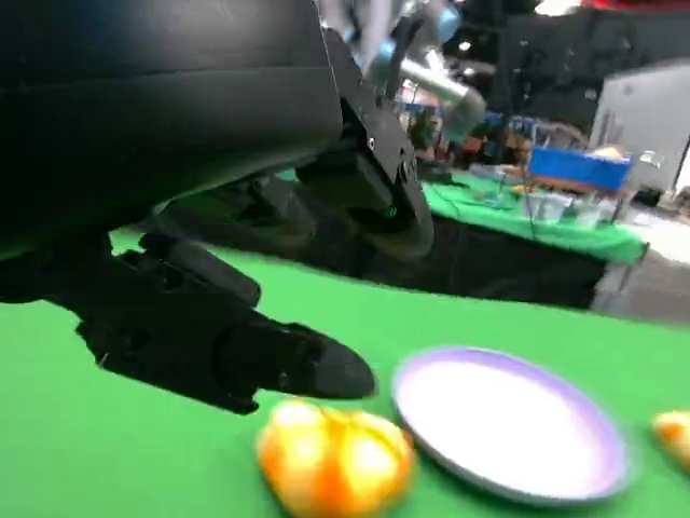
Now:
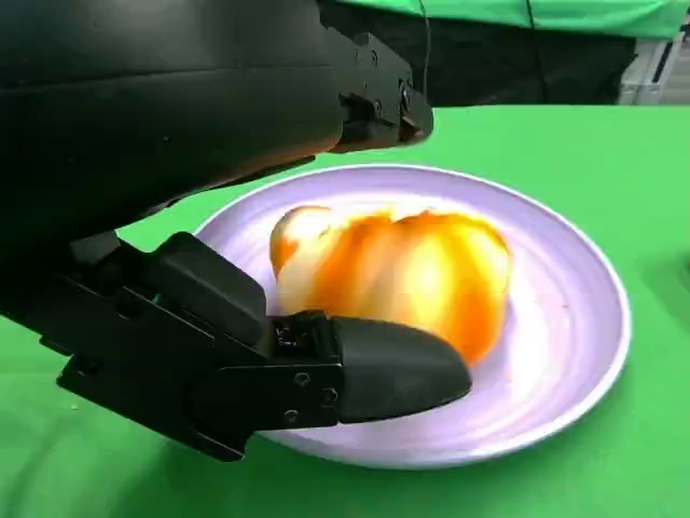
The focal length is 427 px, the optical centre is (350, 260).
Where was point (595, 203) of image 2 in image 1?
[595, 392]
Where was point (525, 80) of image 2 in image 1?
[526, 275]
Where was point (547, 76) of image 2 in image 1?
[542, 275]
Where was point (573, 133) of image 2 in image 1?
[573, 337]
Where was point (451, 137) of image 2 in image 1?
[494, 328]
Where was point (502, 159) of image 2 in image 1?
[532, 351]
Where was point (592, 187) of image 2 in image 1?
[591, 381]
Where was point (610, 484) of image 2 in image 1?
out of view
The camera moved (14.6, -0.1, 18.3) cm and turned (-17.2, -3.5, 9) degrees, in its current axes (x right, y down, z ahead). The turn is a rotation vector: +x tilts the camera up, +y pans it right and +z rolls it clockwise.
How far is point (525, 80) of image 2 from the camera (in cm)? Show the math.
Same point in image 1: (526, 275)
Lens distortion: small
Without the rotation = (526, 275) rotated by (17.2, 3.5, -9) degrees = (556, 110)
Shift in x = 556 − 525 = 31 px
Pixels from centre = 556 − 350 = 206 px
Depth = (focal length × move right − pixels from centre × move ahead) / shift = (427 × 14.6 − 206 × 18.3) / 31 = (6234.2 − 3769.8) / 31 = 2464.4 / 31 = 79.5 cm
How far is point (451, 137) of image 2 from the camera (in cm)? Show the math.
Same point in image 1: (494, 328)
Lens distortion: small
Without the rotation = (494, 328) rotated by (17.2, 3.5, -9) degrees = (524, 173)
Shift in x = 524 − 451 = 73 px
Pixels from centre = 524 − 350 = 174 px
Depth = (focal length × move right − pixels from centre × move ahead) / shift = (427 × 14.6 − 174 × 18.3) / 73 = (6234.2 − 3184.2) / 73 = 3050 / 73 = 41.8 cm
